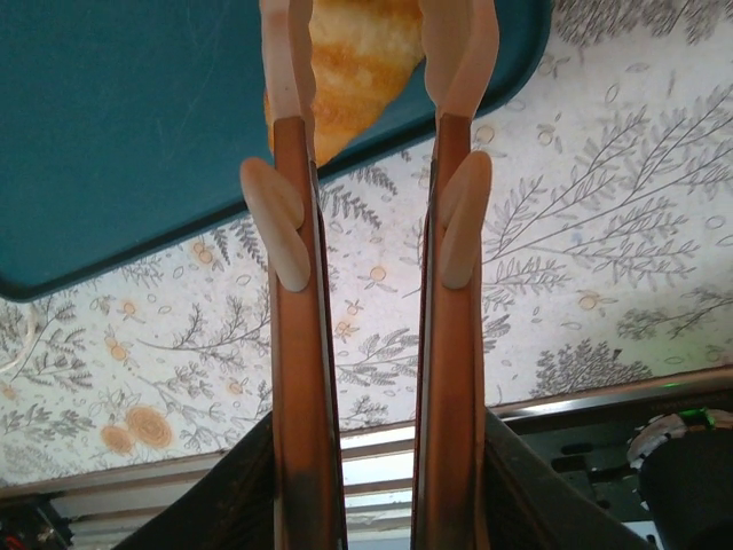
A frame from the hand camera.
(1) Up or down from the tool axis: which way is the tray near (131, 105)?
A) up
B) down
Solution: A
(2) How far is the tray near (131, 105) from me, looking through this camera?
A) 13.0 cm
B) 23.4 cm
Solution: B
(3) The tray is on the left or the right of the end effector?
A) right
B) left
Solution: B
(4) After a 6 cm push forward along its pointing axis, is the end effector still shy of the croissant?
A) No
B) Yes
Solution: B
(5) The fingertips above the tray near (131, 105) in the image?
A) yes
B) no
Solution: B
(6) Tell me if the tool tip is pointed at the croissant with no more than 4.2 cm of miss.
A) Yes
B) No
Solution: B
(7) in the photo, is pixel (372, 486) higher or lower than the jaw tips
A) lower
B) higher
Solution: A
